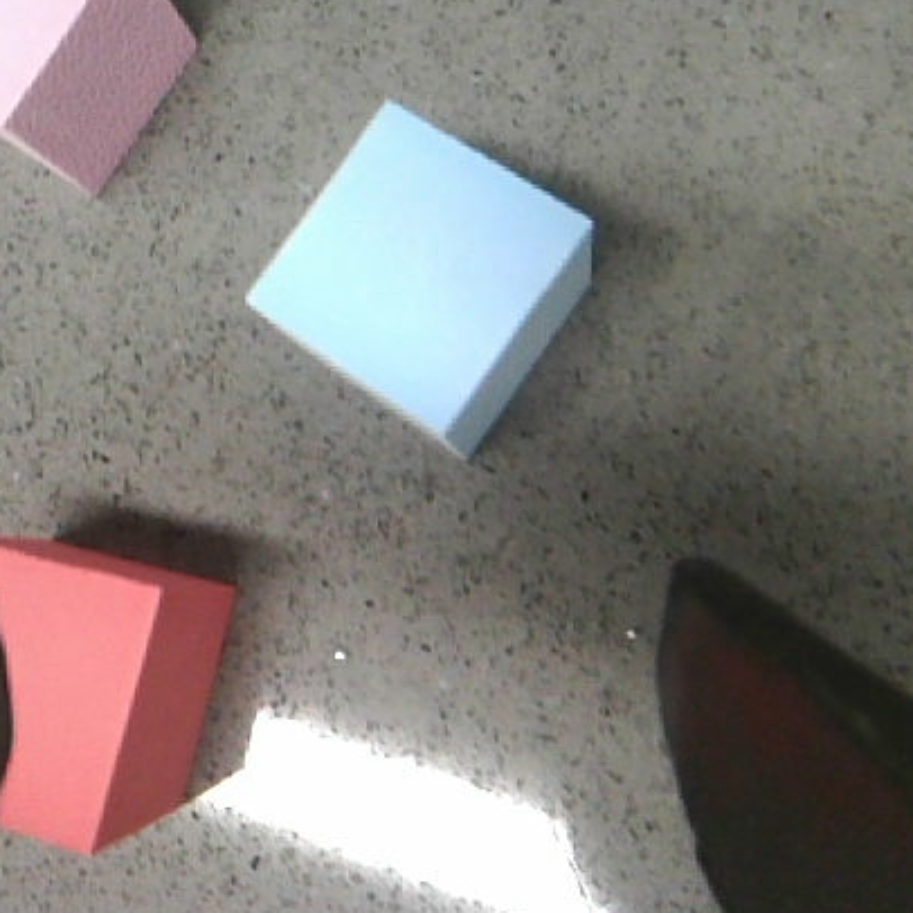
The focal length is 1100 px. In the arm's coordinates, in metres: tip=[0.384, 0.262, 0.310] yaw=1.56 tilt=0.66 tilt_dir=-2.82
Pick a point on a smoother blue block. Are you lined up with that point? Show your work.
Smoother blue block: pixel (432, 270)
Where the gripper would land if lowered vertically: (525, 649)
Offset right in the picture ≈ -0.009 m
Offset up in the picture ≈ 0.085 m
Picture right, in the arm's axes = (cos(yaw), sin(yaw)) = (cos(1.56), sin(1.56)) = (0.011, 1.000)
Picture up, in the arm's axes = (-sin(yaw), cos(yaw)) = (-1.000, 0.011)
Move = offset right × picture right + offset up × picture up = -0.009 × (0.011, 1.000) + 0.085 × (-1.000, 0.011) = (-0.085, -0.008) m
Target = tip + move = (0.384, 0.262) + (-0.085, -0.008) = (0.299, 0.254) m
Distance to move = √((-0.085)² + (-0.008)²) = 0.085 m
Lined up (within 0.02 m)? 0.085 ≥ 0.02, so no
